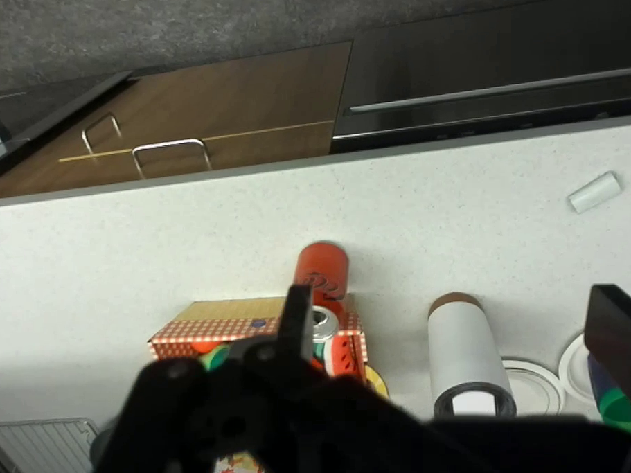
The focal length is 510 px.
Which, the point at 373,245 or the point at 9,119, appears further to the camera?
the point at 9,119

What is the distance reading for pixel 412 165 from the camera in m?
0.58

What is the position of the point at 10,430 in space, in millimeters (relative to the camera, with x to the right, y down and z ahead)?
(-547, 350, 949)

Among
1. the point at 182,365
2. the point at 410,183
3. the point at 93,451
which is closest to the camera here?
the point at 182,365

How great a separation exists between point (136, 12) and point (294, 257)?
1111 millimetres

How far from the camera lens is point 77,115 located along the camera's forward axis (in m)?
1.12

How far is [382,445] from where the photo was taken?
8.1 cm

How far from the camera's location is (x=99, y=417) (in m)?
0.90

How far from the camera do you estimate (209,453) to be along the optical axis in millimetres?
114

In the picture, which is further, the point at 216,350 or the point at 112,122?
the point at 112,122

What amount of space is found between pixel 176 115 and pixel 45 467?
72.1 centimetres

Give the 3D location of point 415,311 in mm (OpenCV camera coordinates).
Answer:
(139, 104, 695)

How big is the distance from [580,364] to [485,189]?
31.8 cm

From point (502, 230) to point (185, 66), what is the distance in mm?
1185

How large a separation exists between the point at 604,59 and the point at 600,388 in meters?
0.47

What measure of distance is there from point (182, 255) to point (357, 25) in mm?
949

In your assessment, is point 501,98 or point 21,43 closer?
point 501,98

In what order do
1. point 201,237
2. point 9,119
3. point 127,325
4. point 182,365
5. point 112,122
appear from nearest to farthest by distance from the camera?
point 182,365, point 201,237, point 127,325, point 112,122, point 9,119

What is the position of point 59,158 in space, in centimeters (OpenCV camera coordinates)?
(-42.5, -12.9, 87.6)

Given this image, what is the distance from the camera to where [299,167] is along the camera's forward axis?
602 mm

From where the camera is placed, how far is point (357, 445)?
8.2 cm

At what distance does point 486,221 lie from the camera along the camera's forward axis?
23.90 inches

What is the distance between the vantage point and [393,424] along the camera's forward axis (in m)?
0.09
